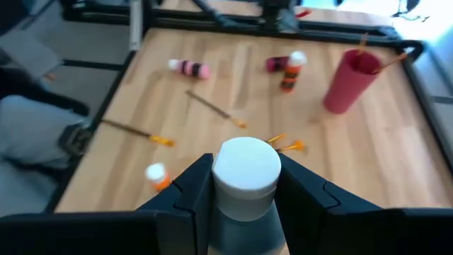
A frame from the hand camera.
What does the white cap located at 154,173 measure across? (Unit: m) Round it.
0.03
From this vantage point, how far off is the white cap located at 154,173? (Unit: m) Round it.
0.34
